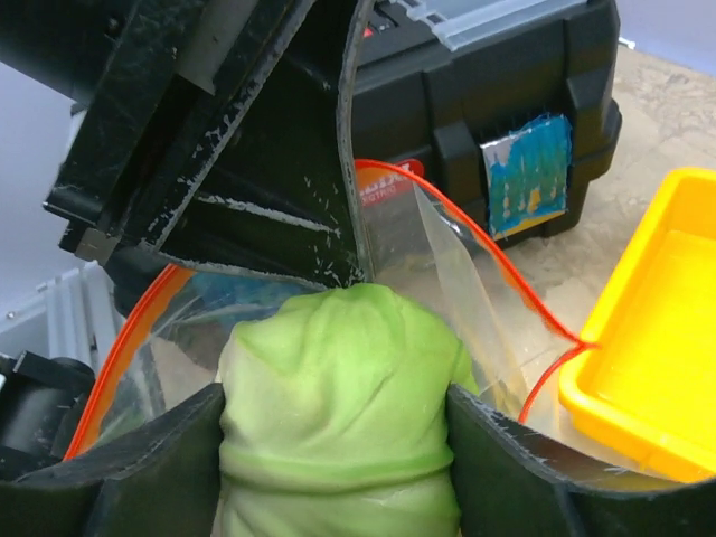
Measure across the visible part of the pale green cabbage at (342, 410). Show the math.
Actual size ~ 5.7 cm
Edge pixels: (224, 410), (444, 410)
Size in pixels = 444 - 224 = 220 px
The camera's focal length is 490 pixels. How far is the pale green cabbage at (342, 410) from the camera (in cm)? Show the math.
Depth = focal length * actual size / size in pixels = 490 * 5.7 / 220 = 12.7 cm
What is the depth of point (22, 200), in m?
0.502
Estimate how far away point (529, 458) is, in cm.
8.5
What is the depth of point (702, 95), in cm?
54.9
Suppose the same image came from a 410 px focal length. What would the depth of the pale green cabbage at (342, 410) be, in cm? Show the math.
Depth = focal length * actual size / size in pixels = 410 * 5.7 / 220 = 10.6 cm
